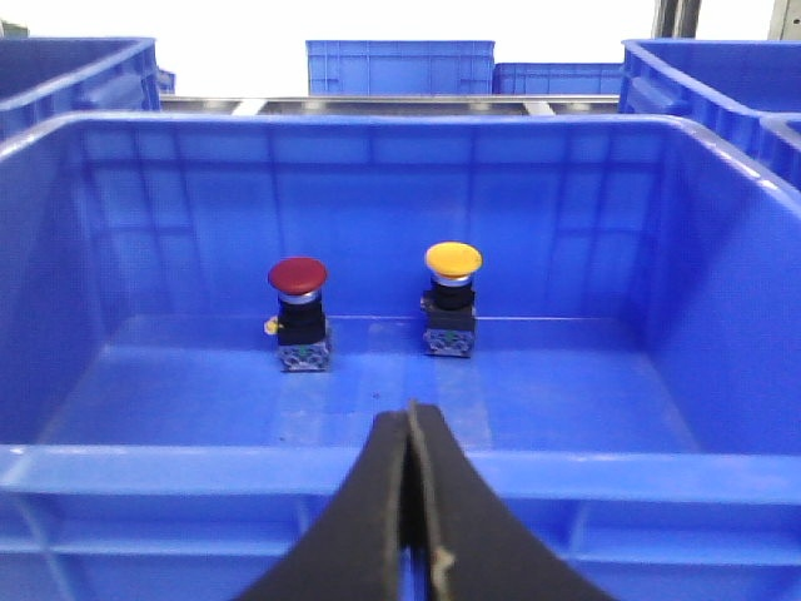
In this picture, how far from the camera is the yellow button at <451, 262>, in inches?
15.8 inches.
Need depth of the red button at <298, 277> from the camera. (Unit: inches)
15.4 inches.
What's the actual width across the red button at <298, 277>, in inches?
1.5 inches.
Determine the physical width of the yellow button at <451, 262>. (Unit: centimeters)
3.7 centimeters.
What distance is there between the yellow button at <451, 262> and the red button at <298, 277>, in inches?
3.9 inches.
